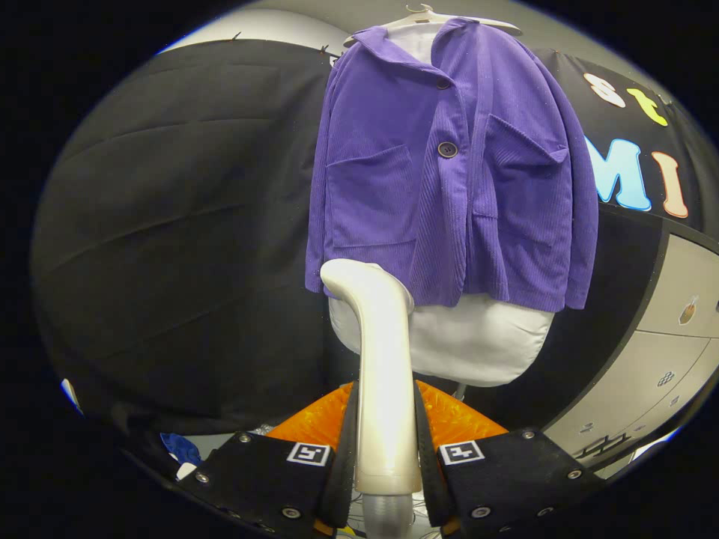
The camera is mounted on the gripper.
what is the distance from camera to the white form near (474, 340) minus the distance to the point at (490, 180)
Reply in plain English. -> Roughly 58mm farther from the camera.
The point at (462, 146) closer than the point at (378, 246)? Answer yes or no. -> Yes
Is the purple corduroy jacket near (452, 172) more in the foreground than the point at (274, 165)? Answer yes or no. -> Yes
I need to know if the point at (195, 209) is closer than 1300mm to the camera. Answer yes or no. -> Yes
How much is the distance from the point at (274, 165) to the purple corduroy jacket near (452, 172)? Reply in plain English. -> Best guess: 763mm.
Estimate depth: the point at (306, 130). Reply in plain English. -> Maybe 848mm.
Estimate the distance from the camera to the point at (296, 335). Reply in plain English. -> Looks like 975mm.
